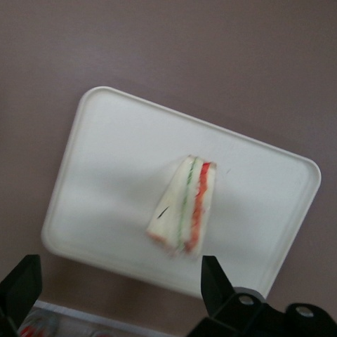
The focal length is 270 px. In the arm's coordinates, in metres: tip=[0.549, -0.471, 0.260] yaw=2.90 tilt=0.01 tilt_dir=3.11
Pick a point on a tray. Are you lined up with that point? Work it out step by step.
Tray: at (106, 175)
Where the gripper would land: (132, 179)
Gap right in the picture ~ -0.039 m
Gap up in the picture ~ 0.007 m
Picture right, in the arm's axes = (cos(yaw), sin(yaw)) = (cos(2.90), sin(2.90)) = (-0.971, 0.239)
Picture up, in the arm's axes = (-sin(yaw), cos(yaw)) = (-0.239, -0.971)
Move = gap right * picture right + gap up * picture up = -0.039 * (-0.971, 0.239) + 0.007 * (-0.239, -0.971) = (0.036, -0.016) m
New position = tip + move = (0.549, -0.471) + (0.036, -0.016) = (0.585, -0.487) m
Length of the move = sqrt(0.036**2 + (-0.016)**2) = 0.039 m
Lined up (within 0.02 m)? 0.039 >= 0.02, so no
